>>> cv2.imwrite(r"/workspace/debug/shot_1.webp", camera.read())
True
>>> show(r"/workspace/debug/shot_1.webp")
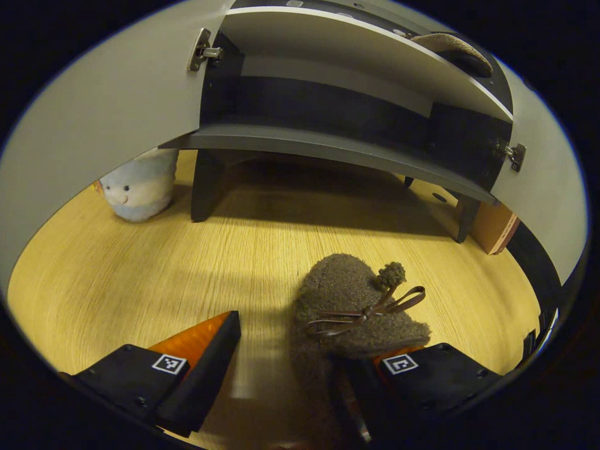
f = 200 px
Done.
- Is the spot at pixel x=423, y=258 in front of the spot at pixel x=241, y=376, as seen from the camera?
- No.
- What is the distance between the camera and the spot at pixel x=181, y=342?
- 0.078 metres.
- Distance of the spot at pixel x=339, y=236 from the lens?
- Depth: 0.274 metres.
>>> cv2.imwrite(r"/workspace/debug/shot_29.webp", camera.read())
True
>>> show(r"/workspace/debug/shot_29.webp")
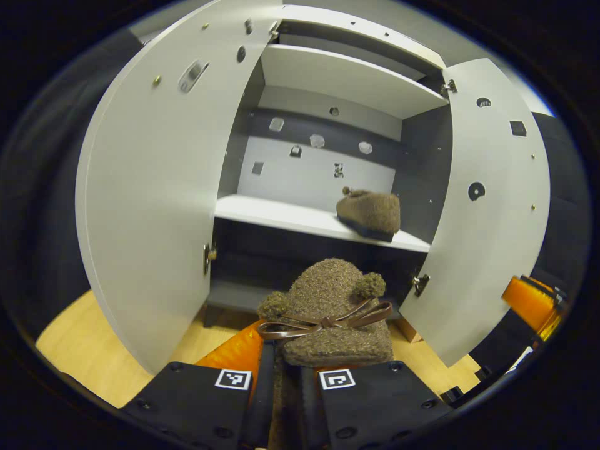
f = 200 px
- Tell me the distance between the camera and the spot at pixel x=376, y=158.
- Estimated at 0.623 metres.
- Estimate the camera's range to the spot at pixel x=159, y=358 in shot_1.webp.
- Roughly 0.053 metres from the viewpoint.
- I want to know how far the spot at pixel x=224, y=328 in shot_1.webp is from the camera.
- It's 0.103 metres away.
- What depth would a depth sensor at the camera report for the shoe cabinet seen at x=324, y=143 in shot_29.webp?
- About 0.591 metres.
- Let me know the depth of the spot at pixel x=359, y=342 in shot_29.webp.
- It's roughly 0.093 metres from the lens.
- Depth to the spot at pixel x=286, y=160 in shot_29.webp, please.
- About 0.597 metres.
